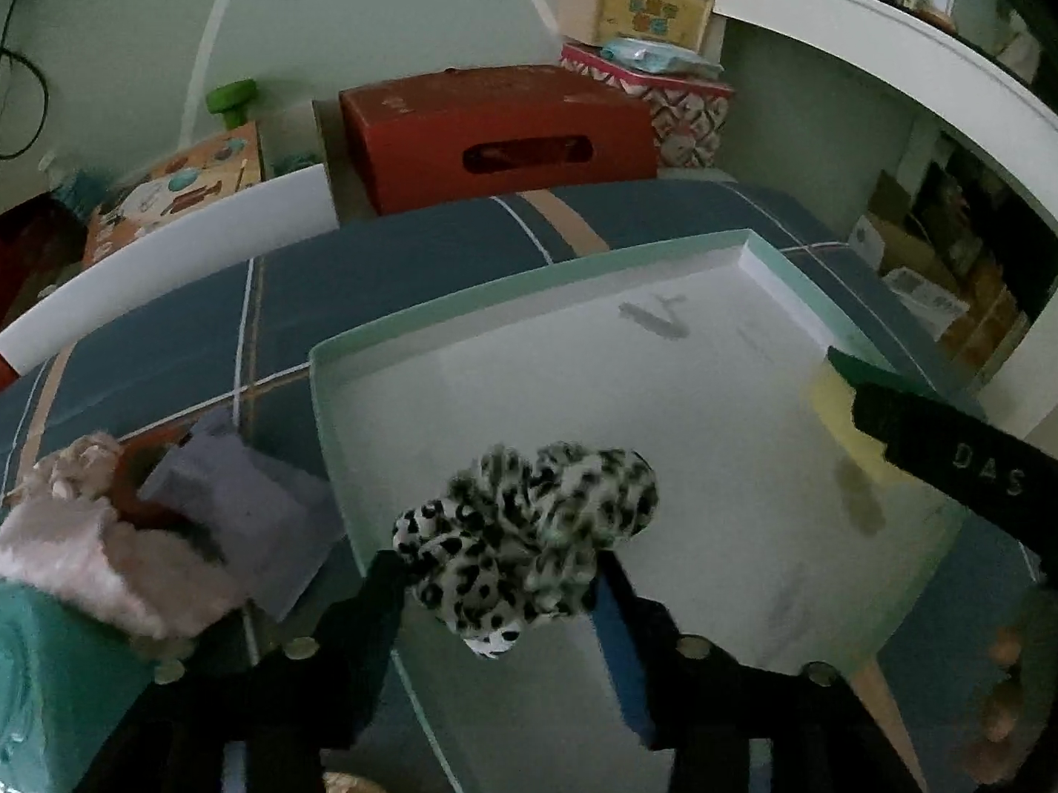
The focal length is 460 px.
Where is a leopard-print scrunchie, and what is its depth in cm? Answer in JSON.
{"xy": [529, 529], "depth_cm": 11.4}
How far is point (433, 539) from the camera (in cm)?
11.6
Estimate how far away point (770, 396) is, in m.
0.212
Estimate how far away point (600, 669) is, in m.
0.149
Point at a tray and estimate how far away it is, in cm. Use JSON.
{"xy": [376, 332], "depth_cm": 20.4}
